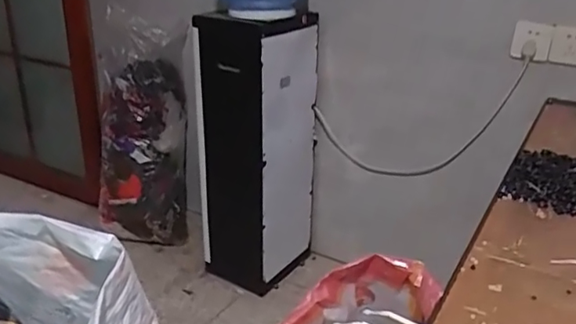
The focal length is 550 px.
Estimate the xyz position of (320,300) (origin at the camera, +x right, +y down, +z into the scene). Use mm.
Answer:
(45, 191, 763)

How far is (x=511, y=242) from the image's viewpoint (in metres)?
0.735

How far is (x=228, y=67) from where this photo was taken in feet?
4.334

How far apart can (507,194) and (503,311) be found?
0.978 ft

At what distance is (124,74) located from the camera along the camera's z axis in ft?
5.425

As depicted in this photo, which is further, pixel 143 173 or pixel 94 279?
pixel 143 173

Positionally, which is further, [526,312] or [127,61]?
[127,61]

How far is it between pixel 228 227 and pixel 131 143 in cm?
41.0

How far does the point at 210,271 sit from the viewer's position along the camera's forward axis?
1.728m

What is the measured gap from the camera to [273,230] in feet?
5.864

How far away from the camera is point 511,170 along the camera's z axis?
948 mm

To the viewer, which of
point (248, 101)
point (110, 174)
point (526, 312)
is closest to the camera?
point (526, 312)

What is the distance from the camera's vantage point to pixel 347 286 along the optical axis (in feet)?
2.682

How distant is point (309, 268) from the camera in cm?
173.8

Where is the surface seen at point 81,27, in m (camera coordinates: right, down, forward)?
(-0.630, -0.408, 1.704)

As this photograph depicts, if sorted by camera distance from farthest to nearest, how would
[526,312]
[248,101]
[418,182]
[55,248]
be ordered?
[418,182]
[248,101]
[55,248]
[526,312]

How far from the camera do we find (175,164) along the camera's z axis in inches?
71.07

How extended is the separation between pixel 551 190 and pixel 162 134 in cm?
120.3

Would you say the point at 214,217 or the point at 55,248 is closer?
the point at 55,248

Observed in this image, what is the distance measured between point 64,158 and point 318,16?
1098 millimetres

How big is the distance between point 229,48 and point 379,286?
715 mm

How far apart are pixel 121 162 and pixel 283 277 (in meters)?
0.616

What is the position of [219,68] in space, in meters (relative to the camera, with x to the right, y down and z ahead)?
(-0.165, -0.226, 1.342)
